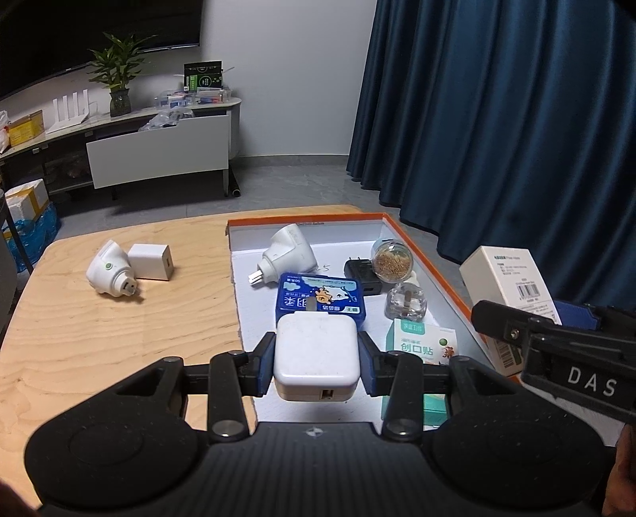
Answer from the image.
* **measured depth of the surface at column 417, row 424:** 0.057 m.
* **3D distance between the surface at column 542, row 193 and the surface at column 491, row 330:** 0.896 m.
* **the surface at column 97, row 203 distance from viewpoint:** 1.211 m.
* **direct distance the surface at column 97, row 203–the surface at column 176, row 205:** 0.496 m.
